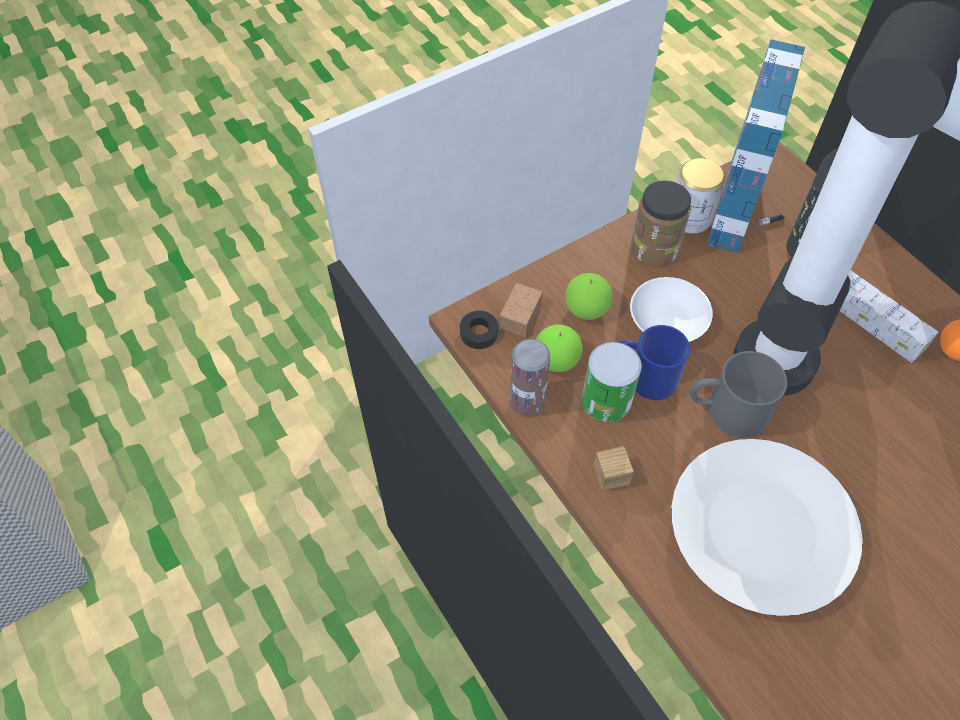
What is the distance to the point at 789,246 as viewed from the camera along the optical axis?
148.8 cm

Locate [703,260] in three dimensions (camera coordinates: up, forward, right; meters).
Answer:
(0.166, 1.488, 0.374)

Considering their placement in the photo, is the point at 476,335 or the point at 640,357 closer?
the point at 640,357

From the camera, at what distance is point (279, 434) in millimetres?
2115

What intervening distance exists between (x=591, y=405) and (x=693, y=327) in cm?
23.5

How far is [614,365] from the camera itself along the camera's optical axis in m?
1.245

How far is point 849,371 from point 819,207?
384mm

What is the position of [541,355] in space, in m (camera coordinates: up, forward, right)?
(0.006, 1.226, 0.085)

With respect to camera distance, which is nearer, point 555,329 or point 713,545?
point 713,545

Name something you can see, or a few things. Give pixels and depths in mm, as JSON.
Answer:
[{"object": "mug", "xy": [749, 385], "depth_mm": 1341}, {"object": "bowl", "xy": [672, 306], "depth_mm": 1432}]

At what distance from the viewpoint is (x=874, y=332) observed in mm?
1398

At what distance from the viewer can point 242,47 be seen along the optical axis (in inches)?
113.62

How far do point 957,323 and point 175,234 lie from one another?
1.937m

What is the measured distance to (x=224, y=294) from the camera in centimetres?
234.2

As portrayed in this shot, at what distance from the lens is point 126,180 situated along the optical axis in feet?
8.420

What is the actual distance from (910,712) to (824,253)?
0.578 m

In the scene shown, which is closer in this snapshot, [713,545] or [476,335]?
[713,545]

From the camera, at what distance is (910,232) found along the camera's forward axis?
5.484ft
